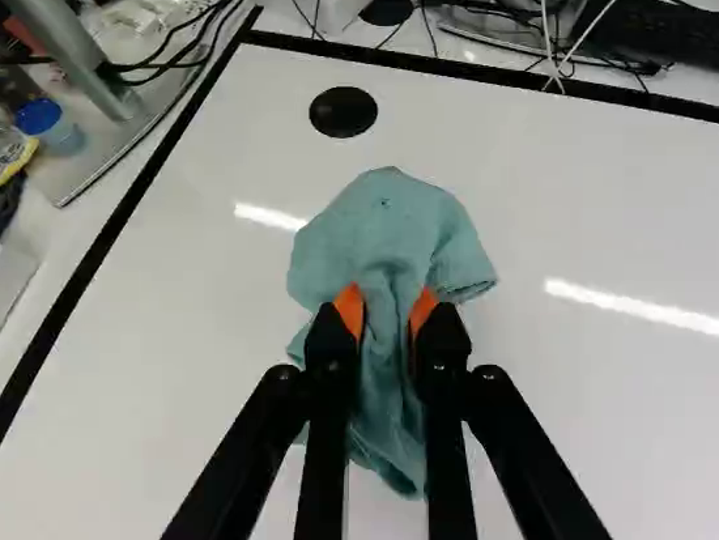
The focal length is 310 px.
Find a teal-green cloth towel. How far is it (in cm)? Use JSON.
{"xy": [395, 236], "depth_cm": 13.7}
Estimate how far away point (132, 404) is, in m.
0.256
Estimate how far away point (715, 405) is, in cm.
26.3
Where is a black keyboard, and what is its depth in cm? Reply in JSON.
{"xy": [666, 32], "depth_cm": 42.0}
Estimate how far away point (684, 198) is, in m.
0.351
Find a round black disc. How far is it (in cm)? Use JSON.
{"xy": [343, 111], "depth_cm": 39.8}
